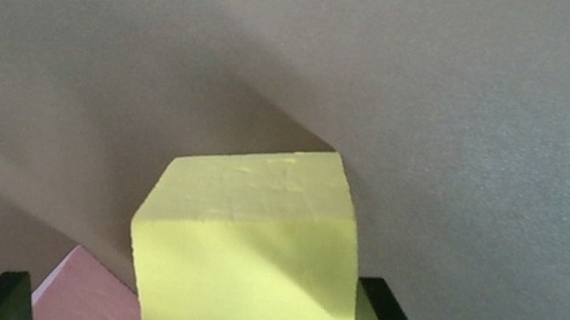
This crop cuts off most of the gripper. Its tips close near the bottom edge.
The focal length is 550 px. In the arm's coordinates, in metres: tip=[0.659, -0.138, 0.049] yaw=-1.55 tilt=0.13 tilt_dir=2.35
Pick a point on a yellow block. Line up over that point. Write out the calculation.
Yellow block: at (248, 279)
Going straight down, the gripper lands at: (194, 305)
Offset right in the picture ≈ 0.016 m
Offset up in the picture ≈ 0.013 m
Picture right, in the arm's axes = (cos(yaw), sin(yaw)) = (cos(-1.55), sin(-1.55)) = (0.021, -1.000)
Picture up, in the arm's axes = (-sin(yaw), cos(yaw)) = (1.000, 0.021)
Move = offset right · picture right + offset up · picture up = 0.016 · (0.021, -1.000) + 0.013 · (1.000, 0.021) = (0.013, -0.016) m
Goal = tip + move = (0.659, -0.138) + (0.013, -0.016) = (0.672, -0.154) m
Length of the move = √(0.013² + (-0.016)²) = 0.021 m
Lined up before the move (within 0.02 m)? 0.021 ≥ 0.02, so no
